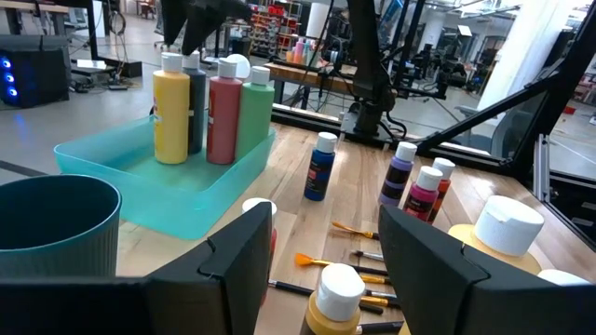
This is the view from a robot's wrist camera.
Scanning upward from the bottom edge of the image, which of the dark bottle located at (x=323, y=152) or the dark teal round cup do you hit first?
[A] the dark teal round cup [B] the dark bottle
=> [A] the dark teal round cup
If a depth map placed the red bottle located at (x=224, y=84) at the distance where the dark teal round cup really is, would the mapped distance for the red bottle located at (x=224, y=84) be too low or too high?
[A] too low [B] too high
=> [A] too low
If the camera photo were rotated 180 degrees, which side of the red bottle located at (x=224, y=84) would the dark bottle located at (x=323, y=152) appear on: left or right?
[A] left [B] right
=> [A] left
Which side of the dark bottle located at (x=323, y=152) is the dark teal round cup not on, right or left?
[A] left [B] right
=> [B] right
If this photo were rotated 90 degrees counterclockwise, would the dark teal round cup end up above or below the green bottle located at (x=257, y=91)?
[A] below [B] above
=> [A] below
